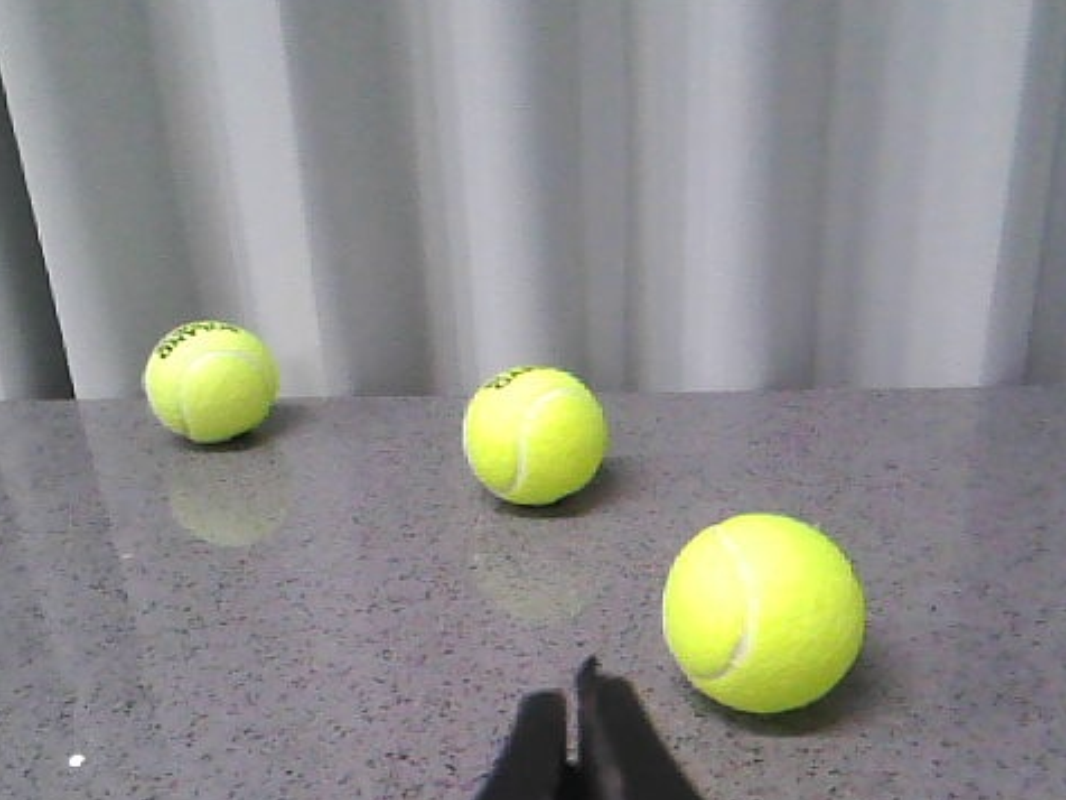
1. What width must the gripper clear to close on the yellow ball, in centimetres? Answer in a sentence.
To fit around the yellow ball, the fingers should spread 6.7 centimetres.
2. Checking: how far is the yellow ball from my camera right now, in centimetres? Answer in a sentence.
The camera's distance to the yellow ball comes out to 35.1 centimetres.
